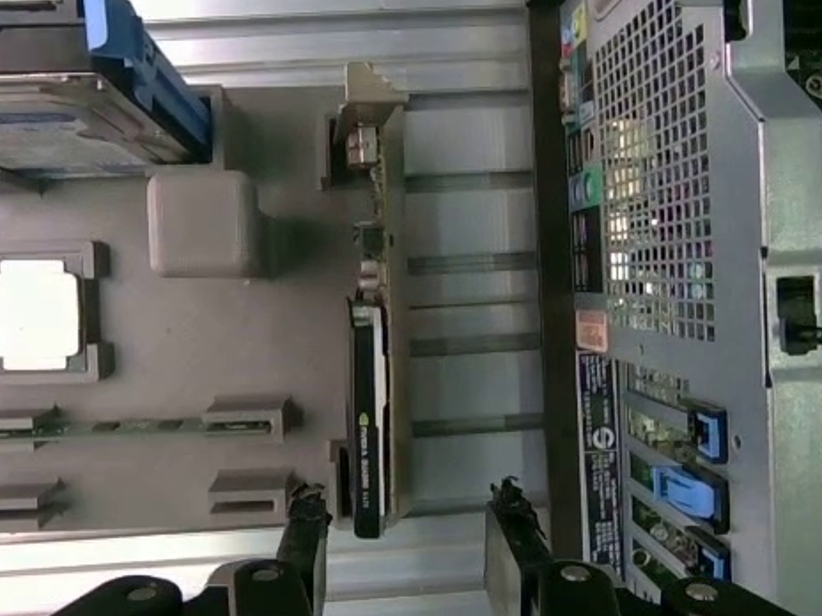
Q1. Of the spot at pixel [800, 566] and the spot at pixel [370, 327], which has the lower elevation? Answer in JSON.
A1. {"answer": "spot at pixel [370, 327]"}

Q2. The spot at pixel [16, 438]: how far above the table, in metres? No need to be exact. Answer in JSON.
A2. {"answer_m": 0.03}

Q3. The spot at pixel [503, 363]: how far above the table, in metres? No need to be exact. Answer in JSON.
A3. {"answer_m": 0.00}

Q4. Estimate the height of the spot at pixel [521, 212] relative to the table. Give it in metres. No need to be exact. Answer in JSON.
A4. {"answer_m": 0.00}

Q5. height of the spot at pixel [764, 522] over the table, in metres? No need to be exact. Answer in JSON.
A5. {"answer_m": 0.17}

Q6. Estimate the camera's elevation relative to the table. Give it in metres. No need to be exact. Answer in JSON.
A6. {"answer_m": 0.34}

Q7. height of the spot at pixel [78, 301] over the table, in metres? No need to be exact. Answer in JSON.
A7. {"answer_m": 0.02}

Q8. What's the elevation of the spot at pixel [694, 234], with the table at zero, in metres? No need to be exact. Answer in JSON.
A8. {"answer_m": 0.13}

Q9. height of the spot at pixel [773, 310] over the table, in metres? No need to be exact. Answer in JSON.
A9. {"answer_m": 0.17}

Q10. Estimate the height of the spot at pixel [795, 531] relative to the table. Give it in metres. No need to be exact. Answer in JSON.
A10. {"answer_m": 0.17}

